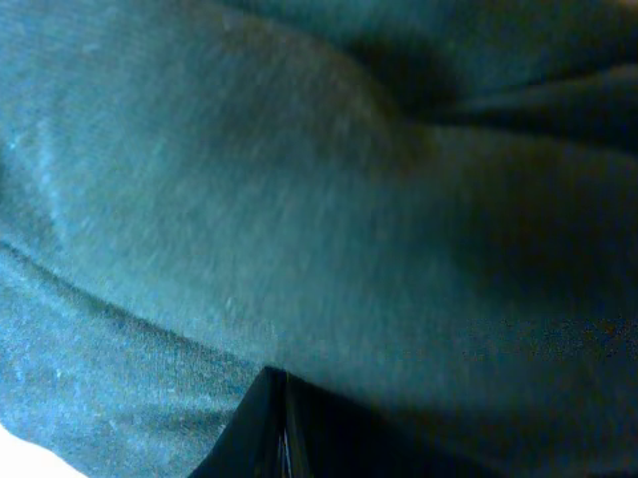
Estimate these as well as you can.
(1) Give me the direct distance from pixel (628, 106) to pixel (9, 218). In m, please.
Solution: 0.150m.
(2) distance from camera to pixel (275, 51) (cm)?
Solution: 8.4cm.
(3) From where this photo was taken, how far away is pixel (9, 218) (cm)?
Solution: 12.1cm.
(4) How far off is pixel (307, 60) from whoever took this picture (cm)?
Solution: 8.3cm.
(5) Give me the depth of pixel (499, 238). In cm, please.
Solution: 7.6cm.
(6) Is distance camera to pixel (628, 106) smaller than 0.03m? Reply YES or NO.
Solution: NO.
